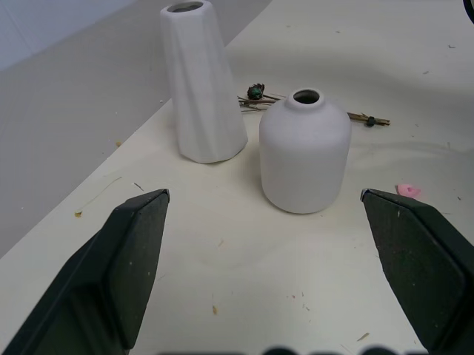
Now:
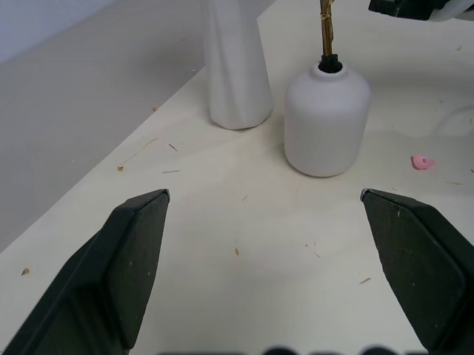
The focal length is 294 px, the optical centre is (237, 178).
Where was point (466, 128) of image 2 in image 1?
[445, 153]
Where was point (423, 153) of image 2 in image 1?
[407, 181]
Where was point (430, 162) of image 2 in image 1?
[416, 191]
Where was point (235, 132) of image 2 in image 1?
[207, 165]
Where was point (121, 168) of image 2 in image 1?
[79, 214]
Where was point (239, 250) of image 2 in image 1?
[217, 307]
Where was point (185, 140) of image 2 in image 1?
[152, 177]
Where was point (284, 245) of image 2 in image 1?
[267, 296]
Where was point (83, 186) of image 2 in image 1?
[32, 237]
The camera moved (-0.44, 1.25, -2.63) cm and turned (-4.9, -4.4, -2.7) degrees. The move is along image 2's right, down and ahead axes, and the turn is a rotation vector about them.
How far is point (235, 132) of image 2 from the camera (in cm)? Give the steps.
Match in image 1: (207, 165)
Lens distortion: small
With the camera's turn undone = (207, 165) rotated by (4.9, 4.4, 2.7) degrees = (231, 139)
Shift in y = 139 - 132 = 7 px, too small to triangulate
Depth by eye ~ 31.7 cm
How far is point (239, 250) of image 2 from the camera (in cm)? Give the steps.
Match in image 1: (217, 307)
Lens distortion: small
With the camera's turn undone = (217, 307) rotated by (4.9, 4.4, 2.7) degrees = (235, 277)
Shift in y = 277 - 250 = 27 px
Pixels from centre = 277 - 178 = 99 px
Depth = (focal length * move down - pixels from centre * move ahead) / shift = (294 * 1.25 - 99 * (-2.63)) / 27 = (367.5 - (-260.37)) / 27 = 627.87 / 27 = 23.3 cm
